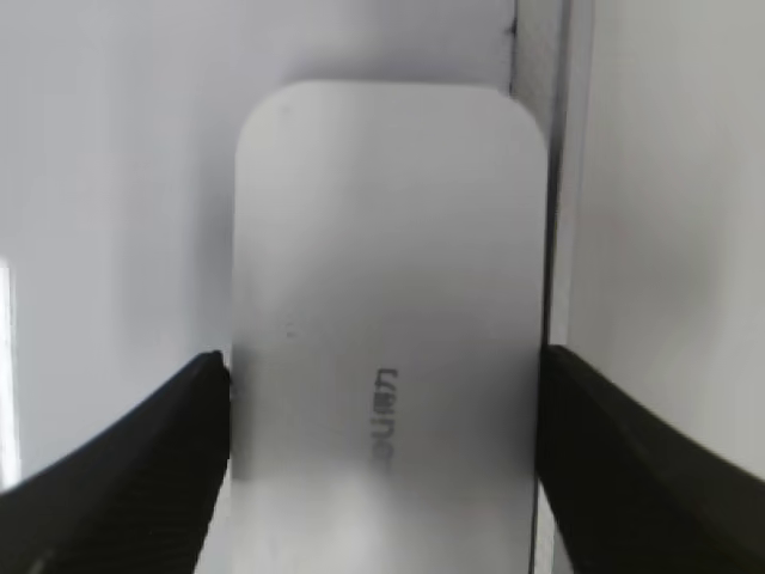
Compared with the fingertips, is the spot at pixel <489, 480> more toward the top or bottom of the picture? bottom
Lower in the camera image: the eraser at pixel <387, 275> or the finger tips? the finger tips
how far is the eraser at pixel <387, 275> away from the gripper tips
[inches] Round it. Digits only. 1
